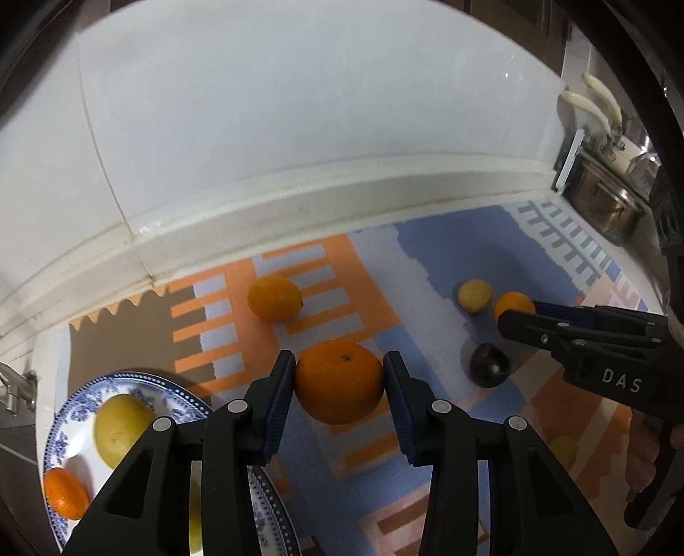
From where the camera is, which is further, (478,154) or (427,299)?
(478,154)

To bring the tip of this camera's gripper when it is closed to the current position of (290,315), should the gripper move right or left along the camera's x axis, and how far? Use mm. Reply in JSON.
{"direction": "left", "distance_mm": 33}

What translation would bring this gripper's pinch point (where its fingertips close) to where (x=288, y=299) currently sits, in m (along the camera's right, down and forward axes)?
(-0.033, -0.029, 0.041)

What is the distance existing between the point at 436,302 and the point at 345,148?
16.1cm

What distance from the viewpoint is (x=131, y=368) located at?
5.80 inches

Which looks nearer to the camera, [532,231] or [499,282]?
[499,282]

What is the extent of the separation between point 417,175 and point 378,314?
0.553 feet

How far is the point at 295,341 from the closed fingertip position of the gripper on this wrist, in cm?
5.3

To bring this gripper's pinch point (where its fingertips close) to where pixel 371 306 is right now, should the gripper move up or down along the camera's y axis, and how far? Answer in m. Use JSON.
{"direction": "up", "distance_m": 0.023}

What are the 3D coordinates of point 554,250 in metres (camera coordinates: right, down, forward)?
(0.286, -0.053, 0.258)

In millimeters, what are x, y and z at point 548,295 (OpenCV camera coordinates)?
(218, 5, 209)

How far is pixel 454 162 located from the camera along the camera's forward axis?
0.910 ft

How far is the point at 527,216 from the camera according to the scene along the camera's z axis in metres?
0.304

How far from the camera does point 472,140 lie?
0.871ft

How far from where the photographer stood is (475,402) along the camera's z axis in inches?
5.75

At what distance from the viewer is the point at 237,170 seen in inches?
7.63

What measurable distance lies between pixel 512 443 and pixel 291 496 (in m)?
0.117

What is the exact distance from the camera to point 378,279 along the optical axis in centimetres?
21.2

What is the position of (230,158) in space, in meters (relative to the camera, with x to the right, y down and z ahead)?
(-0.089, -0.108, 0.183)

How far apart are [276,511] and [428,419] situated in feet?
0.309

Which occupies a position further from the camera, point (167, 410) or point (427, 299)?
point (427, 299)

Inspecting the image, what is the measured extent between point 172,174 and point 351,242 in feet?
0.555

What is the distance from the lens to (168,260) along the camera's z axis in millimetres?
205

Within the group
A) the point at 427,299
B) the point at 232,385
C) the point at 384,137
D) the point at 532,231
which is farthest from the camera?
the point at 532,231

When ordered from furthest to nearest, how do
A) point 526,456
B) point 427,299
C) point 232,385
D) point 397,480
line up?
point 427,299
point 232,385
point 397,480
point 526,456

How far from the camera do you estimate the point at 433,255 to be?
234 millimetres

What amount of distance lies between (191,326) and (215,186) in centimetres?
11.8
